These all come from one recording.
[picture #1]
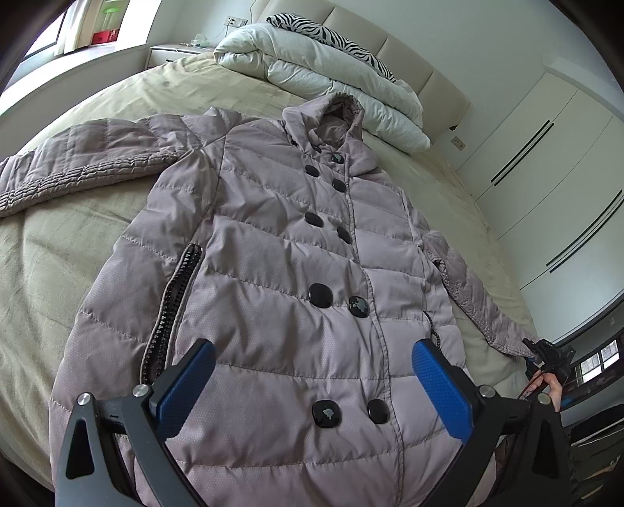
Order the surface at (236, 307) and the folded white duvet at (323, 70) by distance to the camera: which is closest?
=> surface at (236, 307)
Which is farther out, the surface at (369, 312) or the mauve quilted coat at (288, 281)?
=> surface at (369, 312)
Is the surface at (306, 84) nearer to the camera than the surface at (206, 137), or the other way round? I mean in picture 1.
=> surface at (206, 137)
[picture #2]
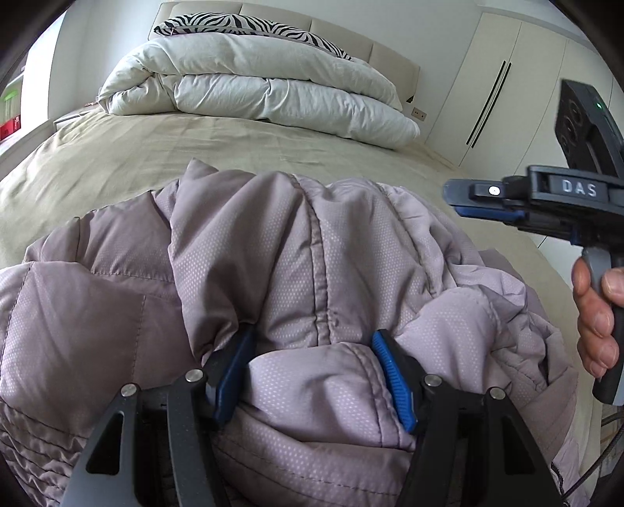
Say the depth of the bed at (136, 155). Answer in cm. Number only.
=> 24.4
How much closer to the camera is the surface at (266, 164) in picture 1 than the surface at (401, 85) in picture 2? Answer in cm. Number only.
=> 100.1
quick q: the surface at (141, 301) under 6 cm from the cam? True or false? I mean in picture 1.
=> false
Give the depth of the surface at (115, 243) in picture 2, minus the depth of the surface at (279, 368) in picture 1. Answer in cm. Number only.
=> -6.4
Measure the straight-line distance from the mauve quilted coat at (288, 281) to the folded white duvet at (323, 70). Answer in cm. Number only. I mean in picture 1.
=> 86.7
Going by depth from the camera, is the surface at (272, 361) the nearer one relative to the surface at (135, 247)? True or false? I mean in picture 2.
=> true
